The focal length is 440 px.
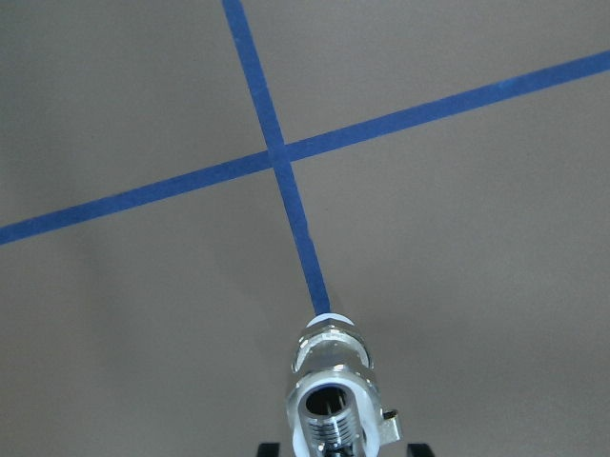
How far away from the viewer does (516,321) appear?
0.251 m

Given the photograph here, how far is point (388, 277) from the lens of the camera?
0.251 metres

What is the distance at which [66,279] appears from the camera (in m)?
0.262

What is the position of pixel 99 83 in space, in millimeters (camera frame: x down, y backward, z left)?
(-80, -242, 114)

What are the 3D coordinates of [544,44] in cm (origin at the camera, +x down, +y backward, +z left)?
(-9.5, -22.7, -12.4)

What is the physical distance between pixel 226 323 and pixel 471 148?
6.72 inches

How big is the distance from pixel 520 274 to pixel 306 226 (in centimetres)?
12.3

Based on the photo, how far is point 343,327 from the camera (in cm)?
23.8

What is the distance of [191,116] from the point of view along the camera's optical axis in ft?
0.797

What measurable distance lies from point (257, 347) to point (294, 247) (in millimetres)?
65

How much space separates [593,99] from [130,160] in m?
0.253

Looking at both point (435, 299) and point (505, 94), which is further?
point (435, 299)

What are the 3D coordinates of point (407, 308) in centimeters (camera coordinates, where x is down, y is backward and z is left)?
(4.7, -25.4, -5.9)

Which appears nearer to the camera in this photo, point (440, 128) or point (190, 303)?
point (440, 128)

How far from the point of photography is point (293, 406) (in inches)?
7.08

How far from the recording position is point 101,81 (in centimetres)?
24.2

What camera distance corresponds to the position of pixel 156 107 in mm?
243

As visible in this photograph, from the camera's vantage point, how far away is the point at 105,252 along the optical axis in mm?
258

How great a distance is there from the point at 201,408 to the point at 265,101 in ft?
0.618

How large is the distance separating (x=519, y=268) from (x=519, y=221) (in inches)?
1.04
